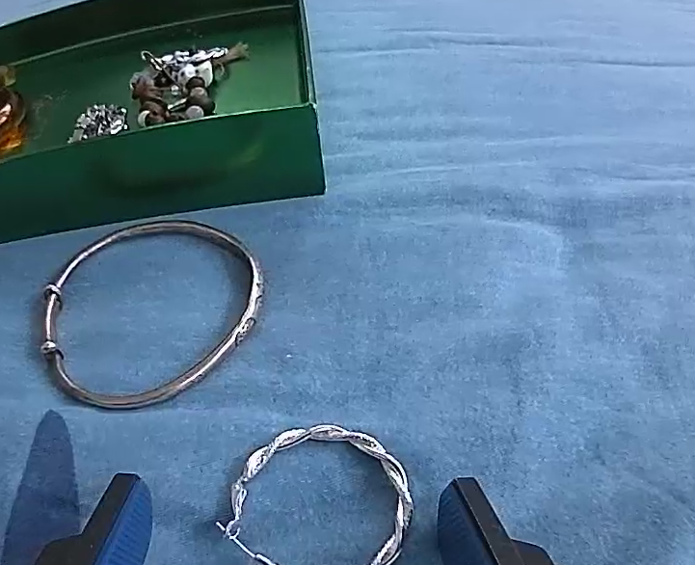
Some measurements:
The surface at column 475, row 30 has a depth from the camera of 31.6 centimetres.
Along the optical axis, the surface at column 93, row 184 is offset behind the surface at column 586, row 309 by 3.0 centimetres.
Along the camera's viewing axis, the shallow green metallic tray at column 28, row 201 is 18.8 centimetres out.
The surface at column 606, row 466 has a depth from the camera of 12.3 centimetres.
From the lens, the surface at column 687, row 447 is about 12.3 centimetres away.
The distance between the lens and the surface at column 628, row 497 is 11.6 centimetres.
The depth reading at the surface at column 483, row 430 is 13.3 centimetres.
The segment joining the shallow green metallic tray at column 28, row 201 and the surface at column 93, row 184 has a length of 2.6 centimetres.
